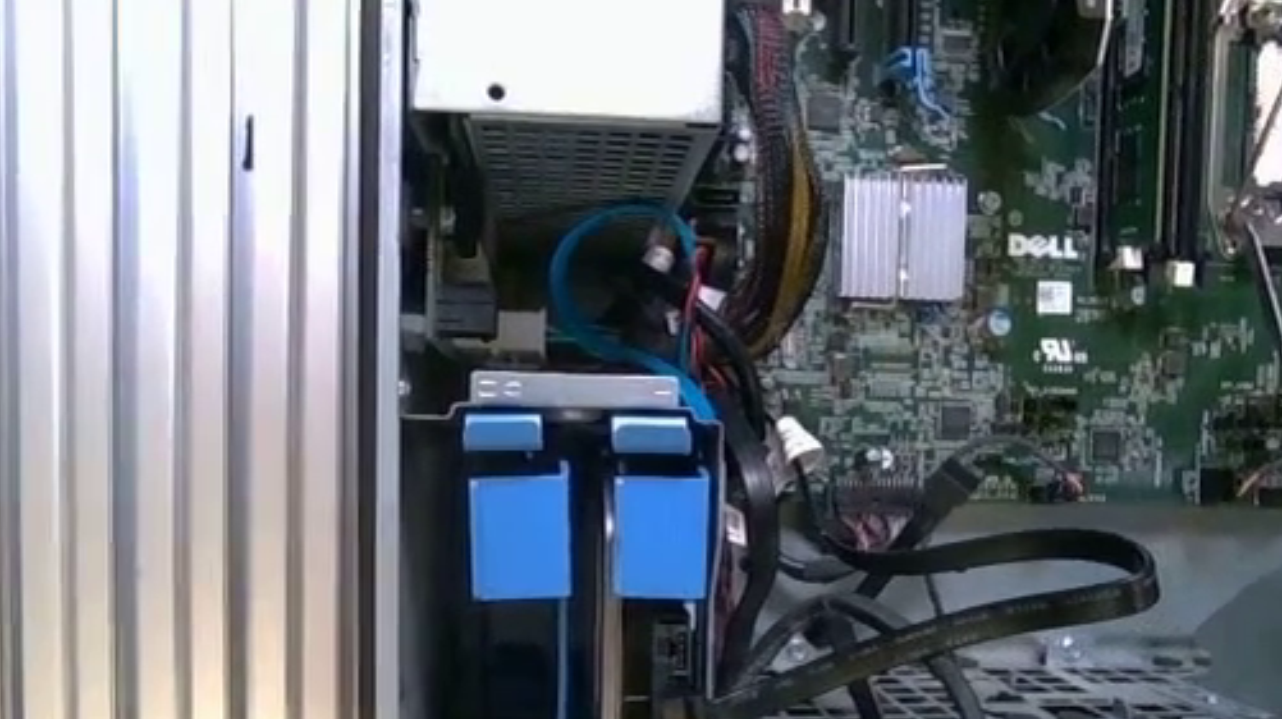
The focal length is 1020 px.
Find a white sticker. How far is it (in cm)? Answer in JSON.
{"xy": [1055, 298], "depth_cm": 35.9}
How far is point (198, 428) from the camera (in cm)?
35.5
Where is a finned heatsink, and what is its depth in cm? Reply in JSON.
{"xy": [899, 234], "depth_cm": 34.7}
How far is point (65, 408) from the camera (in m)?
0.35
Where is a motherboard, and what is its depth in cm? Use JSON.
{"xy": [1152, 221], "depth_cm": 33.1}
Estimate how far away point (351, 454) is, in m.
0.36
